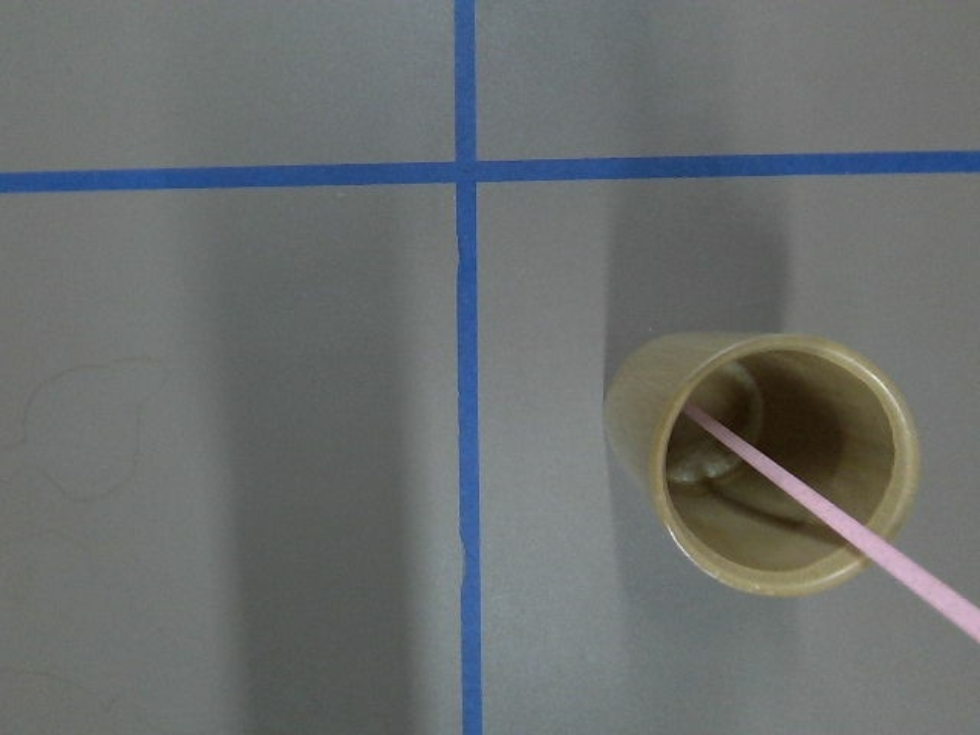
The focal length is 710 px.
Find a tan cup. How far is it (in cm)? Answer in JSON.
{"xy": [801, 397], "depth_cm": 29.2}
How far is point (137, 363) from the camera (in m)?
0.357
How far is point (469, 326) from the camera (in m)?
0.348
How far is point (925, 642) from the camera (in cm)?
35.0
